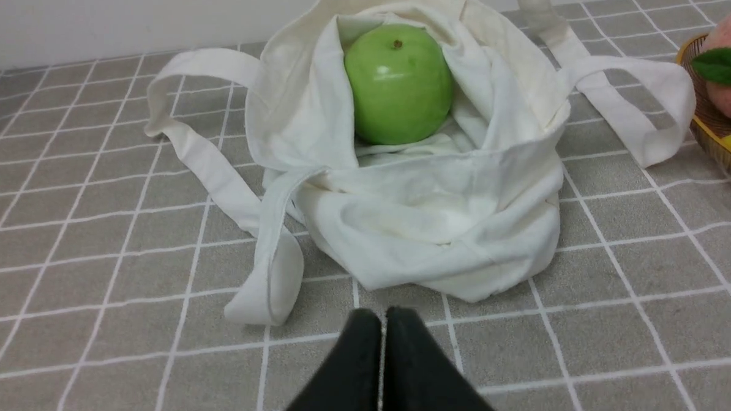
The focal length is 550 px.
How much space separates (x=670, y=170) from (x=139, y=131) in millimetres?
392

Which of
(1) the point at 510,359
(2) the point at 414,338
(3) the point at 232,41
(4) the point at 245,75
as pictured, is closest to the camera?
(2) the point at 414,338

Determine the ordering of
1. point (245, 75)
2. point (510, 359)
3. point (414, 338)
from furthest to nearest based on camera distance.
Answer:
point (245, 75) > point (510, 359) > point (414, 338)

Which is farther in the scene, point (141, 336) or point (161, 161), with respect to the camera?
point (161, 161)

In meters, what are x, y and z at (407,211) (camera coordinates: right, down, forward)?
(0.021, 0.003, 0.278)

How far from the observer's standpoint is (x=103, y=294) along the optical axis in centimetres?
32.2

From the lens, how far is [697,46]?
38.5cm

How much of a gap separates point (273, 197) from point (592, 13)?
405 mm

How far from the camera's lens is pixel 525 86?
33.0 centimetres

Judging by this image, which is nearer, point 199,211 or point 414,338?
point 414,338

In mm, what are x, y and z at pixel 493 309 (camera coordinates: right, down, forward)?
(67, 55, 290)

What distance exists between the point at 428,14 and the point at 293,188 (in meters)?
0.176

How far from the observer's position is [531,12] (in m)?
0.481

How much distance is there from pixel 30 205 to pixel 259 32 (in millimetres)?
263

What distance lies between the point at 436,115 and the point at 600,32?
0.239 m

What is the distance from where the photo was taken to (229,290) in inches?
12.41

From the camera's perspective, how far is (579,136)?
0.393m

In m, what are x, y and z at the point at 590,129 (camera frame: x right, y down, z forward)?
(0.162, -0.055, 0.398)

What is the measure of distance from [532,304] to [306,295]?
122mm

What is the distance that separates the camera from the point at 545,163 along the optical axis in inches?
11.85

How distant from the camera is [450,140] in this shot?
0.366 m

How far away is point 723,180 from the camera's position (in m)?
0.346
